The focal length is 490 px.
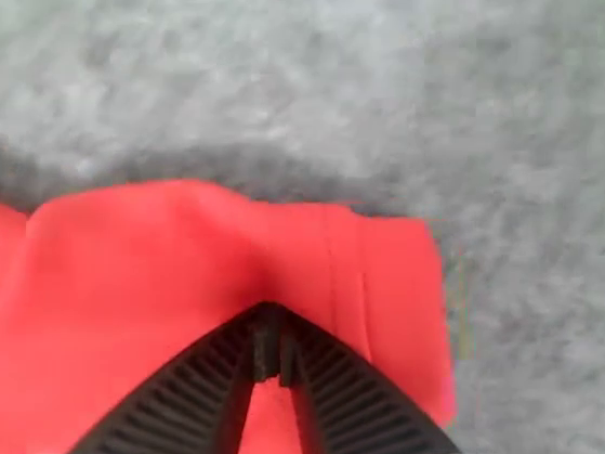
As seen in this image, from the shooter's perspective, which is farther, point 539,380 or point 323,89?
point 539,380

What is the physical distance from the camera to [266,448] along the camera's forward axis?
135mm

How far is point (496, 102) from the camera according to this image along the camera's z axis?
119mm

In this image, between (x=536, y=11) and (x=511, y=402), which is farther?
(x=511, y=402)

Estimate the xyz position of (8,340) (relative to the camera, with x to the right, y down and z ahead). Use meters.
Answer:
(-0.076, 0.029, 0.126)

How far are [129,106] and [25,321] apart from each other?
61 millimetres

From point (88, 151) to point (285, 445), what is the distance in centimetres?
9.4

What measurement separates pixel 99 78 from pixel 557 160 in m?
0.115

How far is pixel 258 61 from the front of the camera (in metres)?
0.115

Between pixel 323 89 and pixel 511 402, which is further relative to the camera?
pixel 511 402

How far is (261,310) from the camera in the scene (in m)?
0.129

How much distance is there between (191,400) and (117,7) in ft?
0.290

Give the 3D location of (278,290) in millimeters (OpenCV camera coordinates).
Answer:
(-6, 17, 130)

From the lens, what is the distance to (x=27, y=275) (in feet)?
0.405

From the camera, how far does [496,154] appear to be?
12.3cm

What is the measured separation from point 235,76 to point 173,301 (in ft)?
0.197

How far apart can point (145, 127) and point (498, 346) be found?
113 millimetres

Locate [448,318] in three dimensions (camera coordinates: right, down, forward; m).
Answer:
(0.041, 0.026, 0.138)

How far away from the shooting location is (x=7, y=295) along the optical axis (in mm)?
124

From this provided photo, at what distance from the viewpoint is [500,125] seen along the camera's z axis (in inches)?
4.74

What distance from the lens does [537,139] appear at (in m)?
0.123
